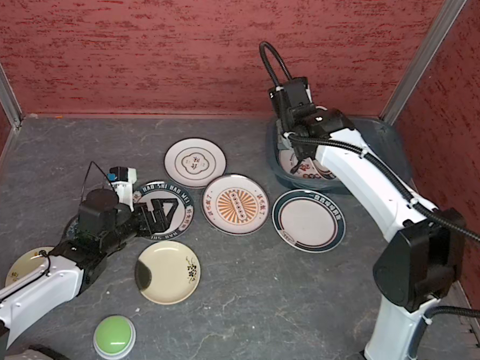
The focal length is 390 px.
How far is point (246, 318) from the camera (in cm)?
85.2
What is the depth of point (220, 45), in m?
1.072
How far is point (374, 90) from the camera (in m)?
1.209
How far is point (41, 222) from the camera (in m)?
1.000
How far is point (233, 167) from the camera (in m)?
1.122
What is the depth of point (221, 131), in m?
1.222
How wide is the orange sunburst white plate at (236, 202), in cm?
17.8
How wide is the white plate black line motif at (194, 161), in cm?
17.8
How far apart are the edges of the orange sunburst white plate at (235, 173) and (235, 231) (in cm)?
16.5
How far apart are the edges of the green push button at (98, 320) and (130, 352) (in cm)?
9.3
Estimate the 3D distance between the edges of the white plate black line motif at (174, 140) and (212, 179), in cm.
16.8
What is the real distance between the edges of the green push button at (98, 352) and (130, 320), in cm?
8.5
